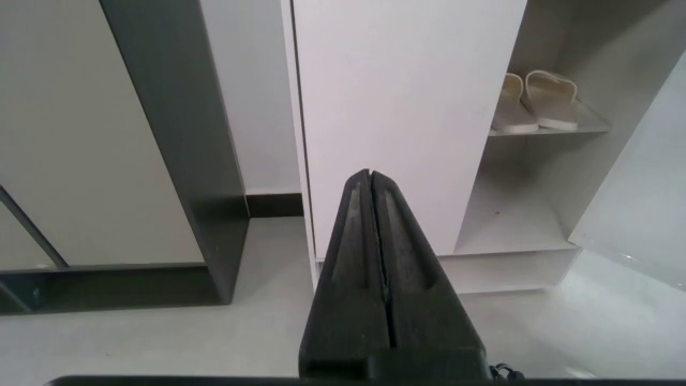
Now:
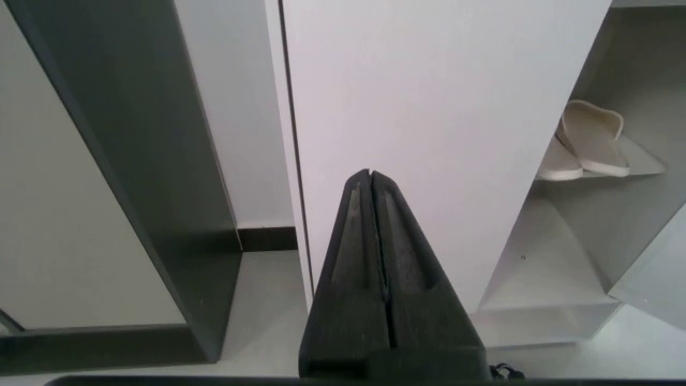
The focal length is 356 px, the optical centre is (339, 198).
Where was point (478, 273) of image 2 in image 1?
[452, 215]
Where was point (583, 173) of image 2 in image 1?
[539, 128]
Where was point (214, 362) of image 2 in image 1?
[227, 304]
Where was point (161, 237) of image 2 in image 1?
[187, 180]
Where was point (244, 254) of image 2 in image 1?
[252, 220]
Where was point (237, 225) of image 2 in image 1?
[245, 191]
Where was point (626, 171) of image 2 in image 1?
[575, 126]
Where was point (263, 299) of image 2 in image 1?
[269, 256]
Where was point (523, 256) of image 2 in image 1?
[497, 212]
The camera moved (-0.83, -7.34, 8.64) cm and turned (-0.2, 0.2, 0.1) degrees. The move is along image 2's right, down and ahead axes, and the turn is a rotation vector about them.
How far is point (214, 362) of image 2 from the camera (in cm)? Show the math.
In image 1: (227, 304)
Lens distortion: small
Corrected for the turn = (227, 304) rotated by (0.2, -0.2, -0.1) degrees = (226, 303)
Shift in y = 303 − 362 = -59 px
Pixels from centre = 303 − 198 = 105 px
Depth = (focal length × move down − pixels from centre × move ahead) ÷ shift = (356 × (-7.34) − 105 × 8.64) ÷ (-59) = (-2613.04 − 907.2) ÷ (-59) = -3520.24 ÷ (-59) = 59.7 cm
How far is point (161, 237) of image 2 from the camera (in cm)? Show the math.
In image 1: (187, 180)
Lens distortion: small
Corrected for the turn = (187, 180) rotated by (0.2, -0.2, -0.1) degrees = (185, 179)
Shift in y = 179 − 237 = -58 px
Pixels from centre = 179 − 198 = -19 px
Depth = (focal length × move down − pixels from centre × move ahead) ÷ shift = (356 × (-7.34) − (-19) × 8.64) ÷ (-58) = (-2613.04 − (-164.16)) ÷ (-58) = -2448.88 ÷ (-58) = 42.2 cm
